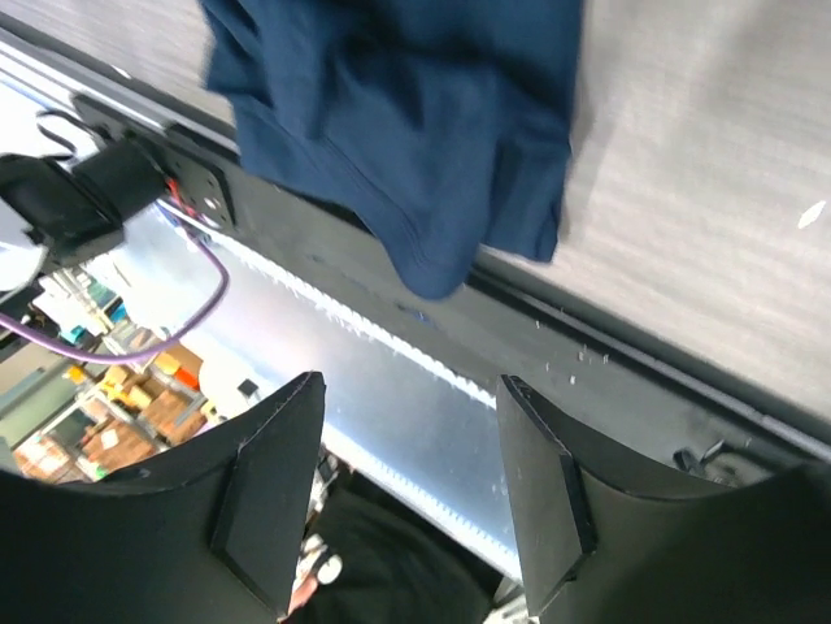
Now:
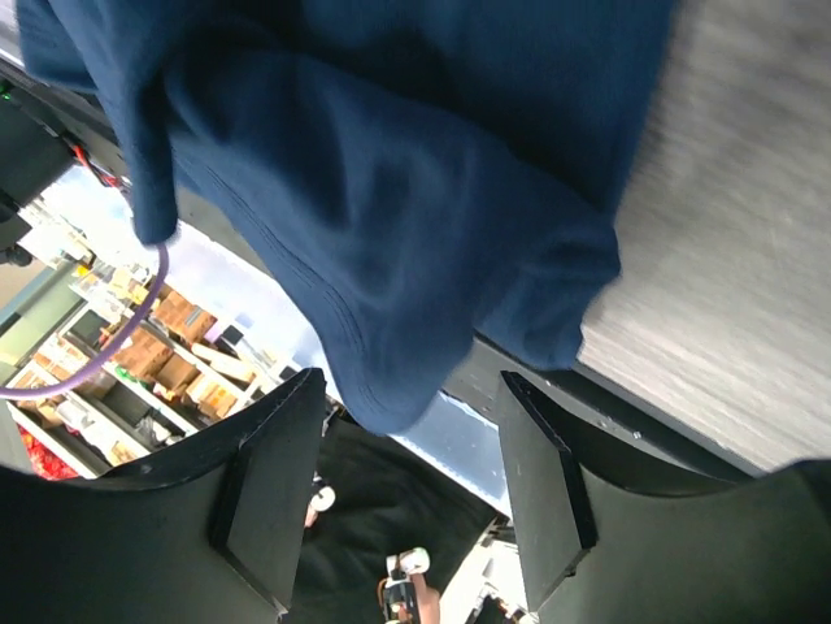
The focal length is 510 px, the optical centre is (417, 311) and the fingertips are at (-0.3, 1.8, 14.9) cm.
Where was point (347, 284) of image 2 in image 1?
[409, 197]
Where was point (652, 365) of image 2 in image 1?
[604, 267]
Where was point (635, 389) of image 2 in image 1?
[596, 298]
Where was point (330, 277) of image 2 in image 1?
[398, 197]
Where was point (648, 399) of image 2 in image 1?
[604, 304]
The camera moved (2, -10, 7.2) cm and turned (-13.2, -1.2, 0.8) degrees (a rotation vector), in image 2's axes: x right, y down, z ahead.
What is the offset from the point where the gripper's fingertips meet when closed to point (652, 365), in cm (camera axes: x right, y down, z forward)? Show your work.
In image 1: (604, 267)
Lens distortion: small
Without the rotation = (604, 267) rotated by (13.2, 1.2, -0.8) degrees = (624, 140)
Shift in y = 140 − 365 = -225 px
Pixels from centre = 140 − 311 = -171 px
Depth = (focal length × move down − pixels from centre × move ahead) / shift = (510 × (-10) − (-171) × 7.2) / (-225) = (-5100 − (-1231.2)) / (-225) = -3868.8 / (-225) = 17.2 cm
Right of the camera = (x − centre x) × depth / focal length = (652 − 417) × 17.2 / 510 = 7.9 cm
Down from the camera = (y − centre y) × depth / focal length = (365 − 311) × 17.2 / 510 = 1.8 cm
From the fingertips = (right, down, depth) − fingertips = (7.9, 1.8, 17.2) − (-0.3, 1.8, 14.9) = (8.2, 0.0, 2.3) cm
Would closing now pinch that exact spot? no
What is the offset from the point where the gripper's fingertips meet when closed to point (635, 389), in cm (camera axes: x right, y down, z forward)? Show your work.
In image 1: (596, 298)
Lens distortion: small
Without the rotation = (596, 298) rotated by (13.2, 1.2, -0.8) degrees = (613, 174)
Shift in y = 174 − 389 = -215 px
Pixels from centre = 174 − 311 = -137 px
Depth = (focal length × move down − pixels from centre × move ahead) / shift = (510 × (-10) − (-137) × 7.2) / (-215) = (-5100 − (-986.4)) / (-215) = -4113.6 / (-215) = 19.1 cm
Right of the camera = (x − centre x) × depth / focal length = (635 − 417) × 19.1 / 510 = 8.2 cm
Down from the camera = (y − centre y) × depth / focal length = (389 − 311) × 19.1 / 510 = 2.9 cm
From the fingertips = (right, down, depth) − fingertips = (8.2, 2.9, 19.1) − (-0.3, 1.8, 14.9) = (8.5, 1.1, 4.2) cm
Would closing now pinch that exact spot? no
